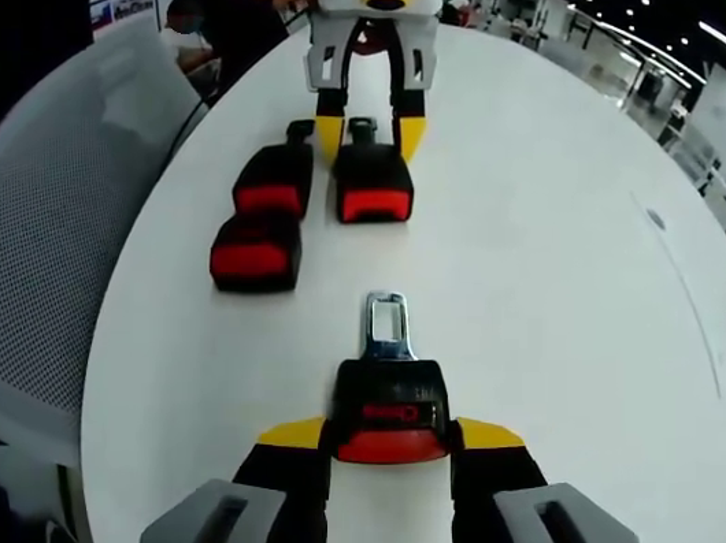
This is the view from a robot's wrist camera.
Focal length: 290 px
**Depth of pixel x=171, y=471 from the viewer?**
About 10.5 centimetres

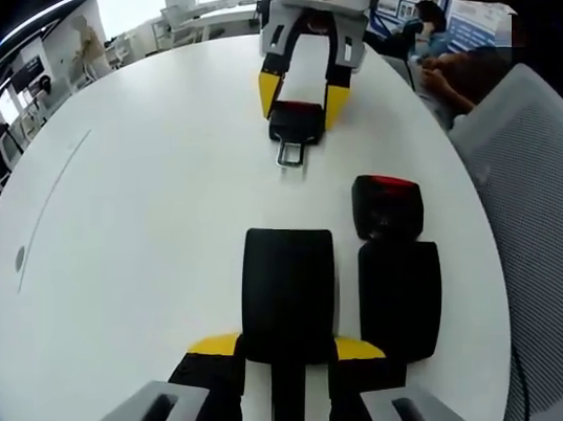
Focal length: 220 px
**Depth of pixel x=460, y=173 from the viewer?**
About 20.0 centimetres

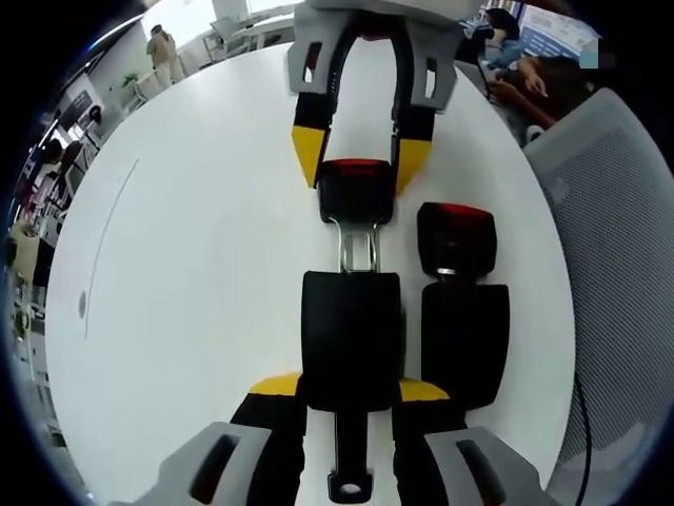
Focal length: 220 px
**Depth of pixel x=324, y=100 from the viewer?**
About 10.7 centimetres

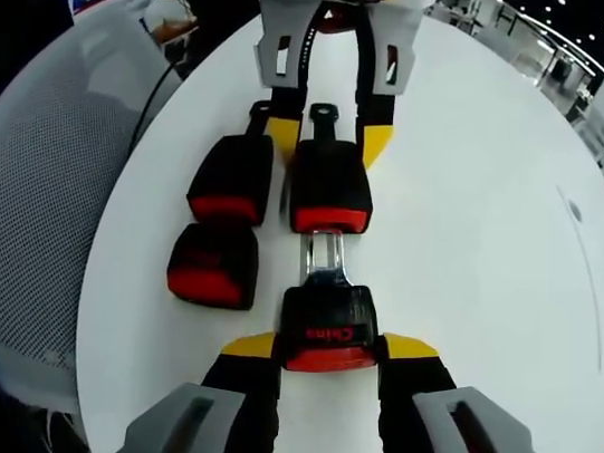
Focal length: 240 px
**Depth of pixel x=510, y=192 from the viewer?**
About 19.2 centimetres

